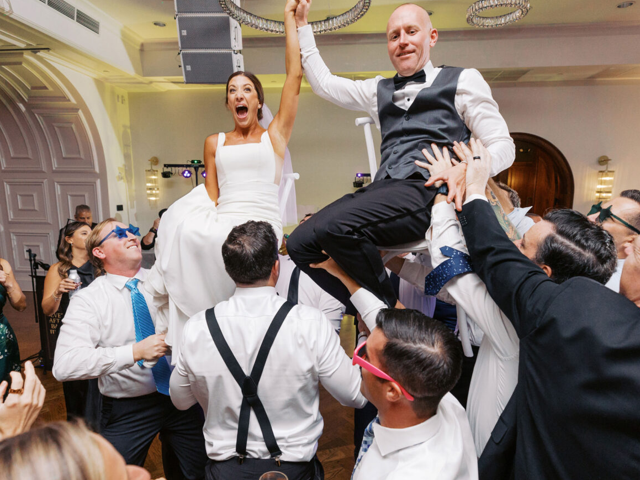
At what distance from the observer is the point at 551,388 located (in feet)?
2.81

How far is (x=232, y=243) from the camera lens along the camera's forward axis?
1.62 metres

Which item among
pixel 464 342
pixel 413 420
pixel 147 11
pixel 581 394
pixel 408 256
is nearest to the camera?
pixel 581 394

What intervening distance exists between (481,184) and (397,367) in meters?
0.67

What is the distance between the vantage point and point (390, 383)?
109 centimetres

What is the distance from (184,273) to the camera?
179 cm

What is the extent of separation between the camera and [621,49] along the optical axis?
250 inches

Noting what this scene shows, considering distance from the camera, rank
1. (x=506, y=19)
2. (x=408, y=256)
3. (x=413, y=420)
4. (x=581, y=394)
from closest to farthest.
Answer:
(x=581, y=394), (x=413, y=420), (x=408, y=256), (x=506, y=19)

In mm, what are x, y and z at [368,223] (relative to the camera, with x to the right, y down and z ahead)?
(174, -58, 1427)

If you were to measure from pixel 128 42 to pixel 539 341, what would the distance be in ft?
26.0

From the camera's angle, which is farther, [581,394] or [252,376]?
[252,376]

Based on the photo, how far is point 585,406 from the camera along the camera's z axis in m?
0.79

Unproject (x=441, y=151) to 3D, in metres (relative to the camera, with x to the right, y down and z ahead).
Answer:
(0.47, -0.34, 1.55)

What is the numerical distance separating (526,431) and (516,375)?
0.20 metres

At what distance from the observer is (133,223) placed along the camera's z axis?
27.9 ft

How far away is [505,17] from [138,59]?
5.94 metres

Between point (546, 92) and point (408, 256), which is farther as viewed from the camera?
point (546, 92)

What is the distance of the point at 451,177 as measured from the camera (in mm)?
1360

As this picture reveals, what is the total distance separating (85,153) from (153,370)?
6.60 metres

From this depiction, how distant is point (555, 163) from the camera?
7.90 m

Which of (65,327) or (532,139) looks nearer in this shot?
(65,327)

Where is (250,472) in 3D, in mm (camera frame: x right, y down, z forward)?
(-274, 927, 1551)

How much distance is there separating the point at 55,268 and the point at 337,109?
5995mm
